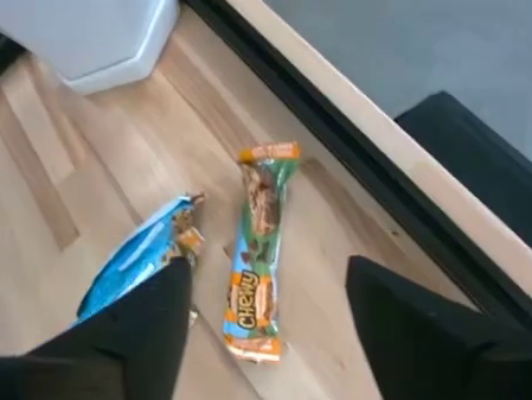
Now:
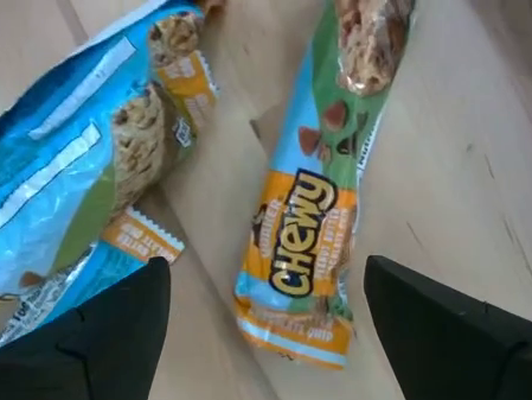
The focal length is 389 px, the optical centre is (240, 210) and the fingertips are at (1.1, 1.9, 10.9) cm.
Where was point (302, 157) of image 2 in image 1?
[243, 264]
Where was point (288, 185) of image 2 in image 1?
[239, 277]
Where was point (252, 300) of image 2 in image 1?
[232, 335]
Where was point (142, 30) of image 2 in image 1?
[168, 217]
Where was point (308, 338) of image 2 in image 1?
[261, 349]
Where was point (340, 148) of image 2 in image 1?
[257, 259]
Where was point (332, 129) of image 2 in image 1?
[252, 252]
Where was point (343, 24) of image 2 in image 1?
[251, 207]
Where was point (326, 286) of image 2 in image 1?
[262, 321]
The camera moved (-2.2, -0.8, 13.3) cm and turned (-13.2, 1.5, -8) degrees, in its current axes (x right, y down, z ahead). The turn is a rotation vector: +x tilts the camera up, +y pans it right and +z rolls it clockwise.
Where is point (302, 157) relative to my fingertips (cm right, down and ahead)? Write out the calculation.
Match in image 1: (243, 264)
Lens distortion: small
With the camera's turn undone = (243, 264) rotated by (13.2, -1.5, 8) degrees = (232, 173)
Shift in x = 232 − 302 = -70 px
Pixels from centre = 232 − 240 = -8 px
Depth = (focal length × move right − pixels from centre × move ahead) ÷ shift = (389 × (-2.2) − (-8) × 13.3) ÷ (-70) = (-855.8 − (-106.4)) ÷ (-70) = -749.4 ÷ (-70) = 10.7 cm
Right of the camera = (x − centre x) × depth ÷ focal length = (302 − 240) × 10.7 ÷ 389 = 1.7 cm
Down from the camera = (y − centre y) × depth ÷ focal length = (157 − 210) × 10.7 ÷ 389 = -1.5 cm
From the fingertips = (right, down, depth) − fingertips = (1.7, -1.5, 10.7) − (1.1, 1.9, 10.9) = (0.6, -3.4, -0.2) cm
Between the fingers? no
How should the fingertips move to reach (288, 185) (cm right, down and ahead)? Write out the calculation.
Match in image 1: (239, 277)
Lens distortion: small
With the camera's turn undone = (239, 277) rotated by (13.2, -1.5, 8) degrees = (226, 186)
Shift in x = 226 − 288 = -62 px
Pixels from centre = 226 − 240 = -14 px
Depth = (focal length × move right − pixels from centre × move ahead) ÷ shift = (389 × (-2.2) − (-14) × 13.3) ÷ (-62) = (-855.8 − (-186.2)) ÷ (-62) = -669.6 ÷ (-62) = 10.8 cm
Right of the camera = (x − centre x) × depth ÷ focal length = (288 − 240) × 10.8 ÷ 389 = 1.3 cm
Down from the camera = (y − centre y) × depth ÷ focal length = (185 − 210) × 10.8 ÷ 389 = -0.7 cm
From the fingertips = (right, down, depth) − fingertips = (1.3, -0.7, 10.8) − (1.1, 1.9, 10.9) = (0.2, -2.6, -0.1) cm
Between the fingers? no
